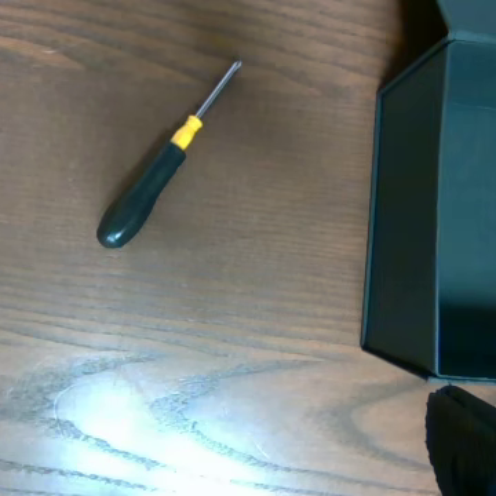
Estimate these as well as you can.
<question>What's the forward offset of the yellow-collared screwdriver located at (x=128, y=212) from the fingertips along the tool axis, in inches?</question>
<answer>7.3 in</answer>
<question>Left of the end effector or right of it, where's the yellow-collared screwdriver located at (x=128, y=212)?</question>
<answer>left</answer>
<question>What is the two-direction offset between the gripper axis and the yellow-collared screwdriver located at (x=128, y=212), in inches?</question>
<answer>2.0 in left / 1.1 in down</answer>
